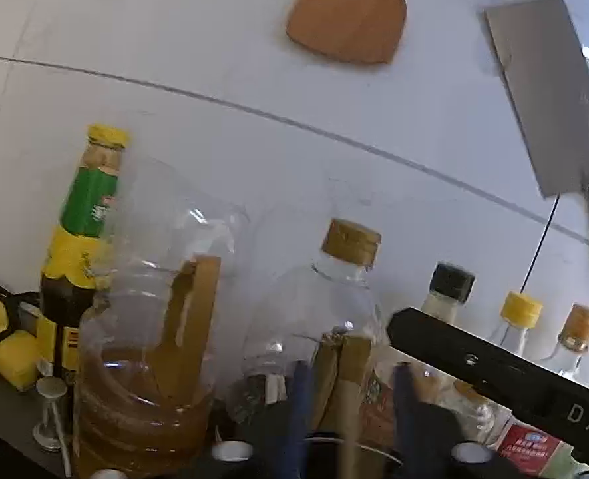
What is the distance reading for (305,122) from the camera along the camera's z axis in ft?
1.094

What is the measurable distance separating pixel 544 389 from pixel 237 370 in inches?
11.98

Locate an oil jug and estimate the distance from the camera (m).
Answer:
[144, 372], 0.248 m

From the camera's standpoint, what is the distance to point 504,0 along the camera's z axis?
0.291 m

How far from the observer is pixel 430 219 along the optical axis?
331 mm

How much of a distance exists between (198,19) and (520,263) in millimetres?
366

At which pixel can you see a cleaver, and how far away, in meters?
[557,105], 0.290 meters

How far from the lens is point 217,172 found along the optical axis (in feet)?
1.145

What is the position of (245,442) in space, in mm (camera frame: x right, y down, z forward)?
(-13, 48, 89)

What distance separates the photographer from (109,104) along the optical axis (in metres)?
0.354

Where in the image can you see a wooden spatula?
(351,4)

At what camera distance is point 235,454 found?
0.084 m

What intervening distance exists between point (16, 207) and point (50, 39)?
0.186 metres

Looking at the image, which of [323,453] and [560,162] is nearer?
[323,453]

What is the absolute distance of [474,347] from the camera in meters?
0.143

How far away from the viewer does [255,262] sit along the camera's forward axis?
13.98 inches

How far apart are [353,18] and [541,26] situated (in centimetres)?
16.6

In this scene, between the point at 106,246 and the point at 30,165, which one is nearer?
the point at 106,246

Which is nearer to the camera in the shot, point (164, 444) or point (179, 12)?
point (164, 444)

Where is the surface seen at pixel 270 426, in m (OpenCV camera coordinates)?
(-0.007, 0.046, 0.095)
